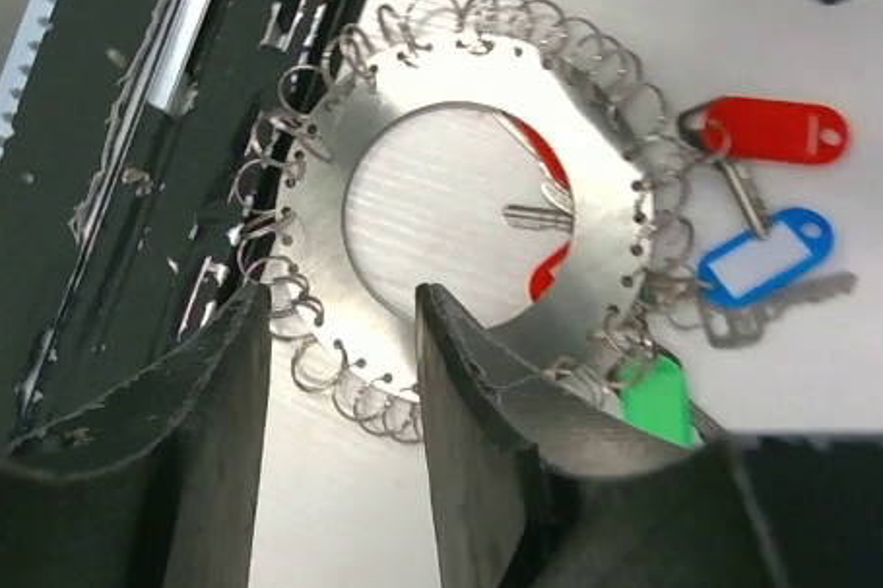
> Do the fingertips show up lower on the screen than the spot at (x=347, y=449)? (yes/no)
no
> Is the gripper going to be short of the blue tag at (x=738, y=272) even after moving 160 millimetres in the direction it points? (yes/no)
no
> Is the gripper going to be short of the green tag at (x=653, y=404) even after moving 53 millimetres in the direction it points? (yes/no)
no
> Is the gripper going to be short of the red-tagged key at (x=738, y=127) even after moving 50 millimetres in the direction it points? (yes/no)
yes
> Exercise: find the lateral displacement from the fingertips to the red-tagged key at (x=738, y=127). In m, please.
right 0.140 metres
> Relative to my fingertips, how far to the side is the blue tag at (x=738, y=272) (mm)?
right 139 millimetres
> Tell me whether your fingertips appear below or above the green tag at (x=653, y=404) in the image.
above
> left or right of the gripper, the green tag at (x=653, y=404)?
right
